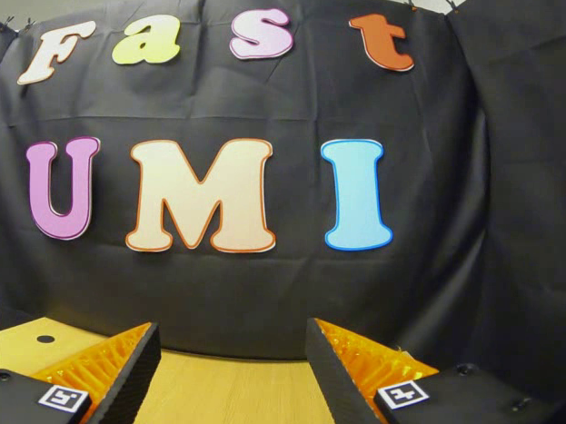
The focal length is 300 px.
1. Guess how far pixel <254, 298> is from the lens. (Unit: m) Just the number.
0.660
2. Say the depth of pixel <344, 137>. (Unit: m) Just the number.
0.716
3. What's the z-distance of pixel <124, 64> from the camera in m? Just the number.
0.668
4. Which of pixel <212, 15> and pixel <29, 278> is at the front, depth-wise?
pixel <29, 278>
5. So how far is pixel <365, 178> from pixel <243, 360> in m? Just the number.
0.603
